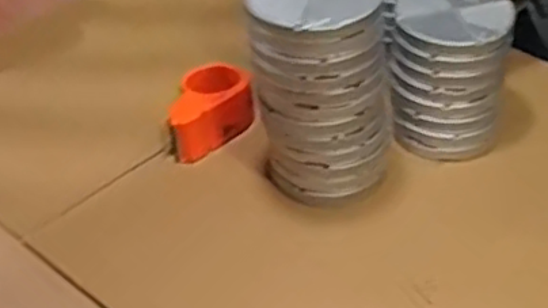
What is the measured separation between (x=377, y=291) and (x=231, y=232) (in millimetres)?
167

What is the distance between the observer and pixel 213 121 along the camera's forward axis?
94.9 centimetres

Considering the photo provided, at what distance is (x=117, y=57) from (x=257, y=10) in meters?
0.41

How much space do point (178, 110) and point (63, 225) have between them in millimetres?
183

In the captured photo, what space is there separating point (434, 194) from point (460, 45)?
16.6 centimetres

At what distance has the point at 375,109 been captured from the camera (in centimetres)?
82.8

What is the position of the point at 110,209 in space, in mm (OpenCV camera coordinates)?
(-177, 62, 882)

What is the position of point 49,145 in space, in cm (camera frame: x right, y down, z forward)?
(-29.4, -0.9, 108.2)

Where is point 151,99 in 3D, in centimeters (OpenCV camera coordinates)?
(-16.5, -7.3, 111.1)

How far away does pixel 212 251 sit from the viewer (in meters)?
0.80

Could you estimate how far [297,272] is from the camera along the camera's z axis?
779 mm

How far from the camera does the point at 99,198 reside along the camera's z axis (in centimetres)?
90.8

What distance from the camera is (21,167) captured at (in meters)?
1.07

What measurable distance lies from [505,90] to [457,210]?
10.09 inches

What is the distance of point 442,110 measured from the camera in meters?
0.88

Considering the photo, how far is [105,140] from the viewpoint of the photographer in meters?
1.09

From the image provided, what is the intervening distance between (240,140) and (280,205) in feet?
0.46

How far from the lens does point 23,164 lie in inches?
42.07
